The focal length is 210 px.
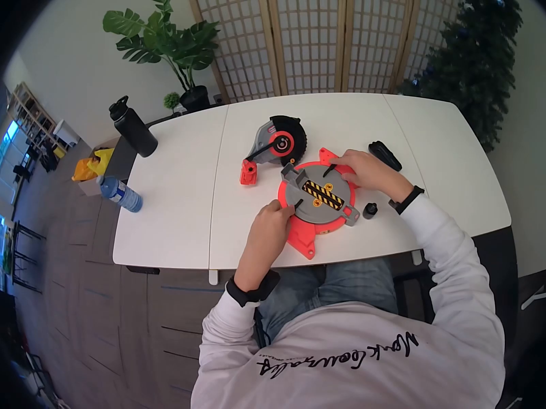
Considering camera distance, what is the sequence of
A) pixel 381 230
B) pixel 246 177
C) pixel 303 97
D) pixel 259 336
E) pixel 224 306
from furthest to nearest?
pixel 303 97 → pixel 259 336 → pixel 246 177 → pixel 381 230 → pixel 224 306

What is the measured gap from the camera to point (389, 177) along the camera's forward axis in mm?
352

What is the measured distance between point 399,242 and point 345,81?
1251 mm

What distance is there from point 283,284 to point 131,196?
1.825 ft

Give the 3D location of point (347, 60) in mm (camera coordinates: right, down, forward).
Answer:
(455, -945, 1070)

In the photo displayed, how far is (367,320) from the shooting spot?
330 millimetres

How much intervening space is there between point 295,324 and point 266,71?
137.7 centimetres

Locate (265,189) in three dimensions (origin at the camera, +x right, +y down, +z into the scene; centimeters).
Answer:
(-2.0, -4.0, 56.1)

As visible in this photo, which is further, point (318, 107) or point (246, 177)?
point (318, 107)

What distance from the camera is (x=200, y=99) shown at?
118.5 centimetres

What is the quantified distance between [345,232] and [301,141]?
26.2 cm

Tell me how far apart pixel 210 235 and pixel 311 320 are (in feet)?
1.091

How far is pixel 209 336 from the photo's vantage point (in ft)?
1.175

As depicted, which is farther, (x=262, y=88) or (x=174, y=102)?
(x=262, y=88)

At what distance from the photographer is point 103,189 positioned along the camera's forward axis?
49.5cm

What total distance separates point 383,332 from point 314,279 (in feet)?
1.045

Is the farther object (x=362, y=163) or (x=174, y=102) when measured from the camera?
(x=174, y=102)

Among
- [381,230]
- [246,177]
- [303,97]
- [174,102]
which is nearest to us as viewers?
[381,230]

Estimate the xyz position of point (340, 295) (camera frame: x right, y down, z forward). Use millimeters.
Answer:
(178, 245, 505)

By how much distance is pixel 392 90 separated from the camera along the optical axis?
4.134ft

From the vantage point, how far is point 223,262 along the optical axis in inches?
19.76

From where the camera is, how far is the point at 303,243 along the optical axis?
0.448m

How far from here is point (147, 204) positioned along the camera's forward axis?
63.2 centimetres
